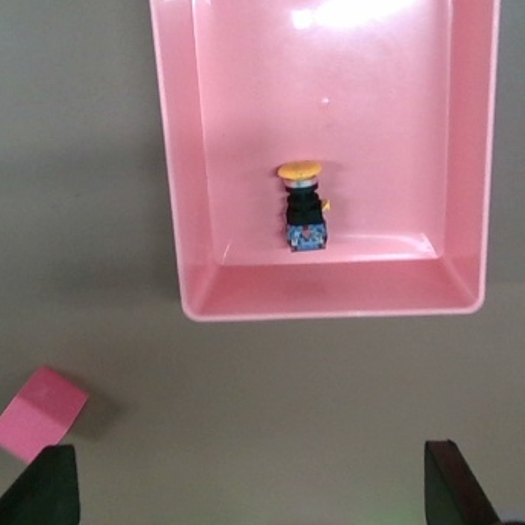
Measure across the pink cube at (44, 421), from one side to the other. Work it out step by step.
Physical size ≈ 5.9 cm
Opposite edges: (15, 399), (63, 436)
Size in the image = √((63 - 15)² + (436 - 399)²) = 61 px
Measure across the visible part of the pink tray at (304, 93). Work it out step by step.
Physical size ≈ 24.3 cm
Opposite edges: (160, 98), (493, 87)
Size in the image = √((493 - 160)² + (98 - 87)²) = 333 px
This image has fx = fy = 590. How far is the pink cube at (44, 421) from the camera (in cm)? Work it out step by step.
Distance = focal length × physical size / size in the image = 590 × 5.9 / 61 = 57.1 cm
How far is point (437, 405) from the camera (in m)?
0.611
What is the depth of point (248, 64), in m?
0.515
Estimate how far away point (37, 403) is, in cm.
57.3
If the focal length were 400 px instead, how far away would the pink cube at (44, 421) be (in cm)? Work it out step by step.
Distance = focal length × physical size / size in the image = 400 × 5.9 / 61 = 38.7 cm
